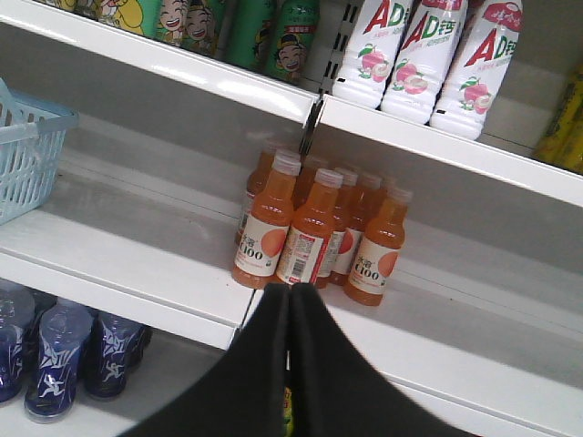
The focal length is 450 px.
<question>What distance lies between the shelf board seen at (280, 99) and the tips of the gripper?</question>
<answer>38.5 centimetres</answer>
